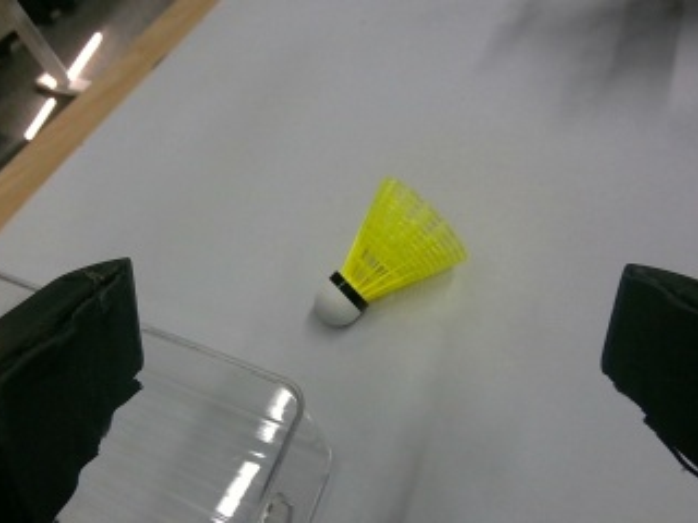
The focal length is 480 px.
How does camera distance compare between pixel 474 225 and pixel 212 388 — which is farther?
pixel 474 225

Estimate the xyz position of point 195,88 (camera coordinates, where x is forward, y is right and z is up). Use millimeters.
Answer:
(427, -141, 159)

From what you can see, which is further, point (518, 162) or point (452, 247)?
point (518, 162)

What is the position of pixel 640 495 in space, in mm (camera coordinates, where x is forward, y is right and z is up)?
(207, 124, -100)

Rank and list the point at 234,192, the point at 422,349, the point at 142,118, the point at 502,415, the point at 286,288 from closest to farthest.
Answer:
the point at 502,415 < the point at 422,349 < the point at 286,288 < the point at 234,192 < the point at 142,118

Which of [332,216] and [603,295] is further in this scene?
[332,216]

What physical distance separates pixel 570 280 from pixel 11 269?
1.219 ft

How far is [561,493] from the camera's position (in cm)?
21.0

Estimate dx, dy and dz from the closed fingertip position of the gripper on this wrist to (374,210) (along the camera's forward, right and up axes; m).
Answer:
(0.149, 0.009, 0.036)

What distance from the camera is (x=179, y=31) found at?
49.0 centimetres

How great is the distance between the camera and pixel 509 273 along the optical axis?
0.276m

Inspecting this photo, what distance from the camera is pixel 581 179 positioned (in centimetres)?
30.7

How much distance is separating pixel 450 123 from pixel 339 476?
25.5 centimetres

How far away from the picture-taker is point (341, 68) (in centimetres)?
41.2

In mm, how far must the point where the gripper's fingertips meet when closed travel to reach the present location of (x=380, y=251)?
145

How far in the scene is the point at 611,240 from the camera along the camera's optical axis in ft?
0.916

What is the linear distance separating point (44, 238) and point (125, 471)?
0.198 meters

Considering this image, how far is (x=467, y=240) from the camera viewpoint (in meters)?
0.292

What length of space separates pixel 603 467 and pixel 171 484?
8.01 inches

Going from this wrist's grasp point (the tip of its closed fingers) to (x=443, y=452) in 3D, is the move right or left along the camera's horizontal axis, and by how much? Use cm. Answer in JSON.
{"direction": "right", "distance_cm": 4.0}

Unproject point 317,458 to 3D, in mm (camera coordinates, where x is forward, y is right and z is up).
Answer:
(231, -16, -97)

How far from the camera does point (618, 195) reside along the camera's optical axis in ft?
0.973

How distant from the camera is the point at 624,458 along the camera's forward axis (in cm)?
21.5

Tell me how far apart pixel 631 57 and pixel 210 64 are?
35.7 centimetres

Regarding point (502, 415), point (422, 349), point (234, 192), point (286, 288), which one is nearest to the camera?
point (502, 415)

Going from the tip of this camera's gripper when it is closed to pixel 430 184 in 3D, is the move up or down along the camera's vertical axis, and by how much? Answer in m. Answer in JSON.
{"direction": "up", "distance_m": 0.060}

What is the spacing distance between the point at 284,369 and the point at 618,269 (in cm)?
19.3
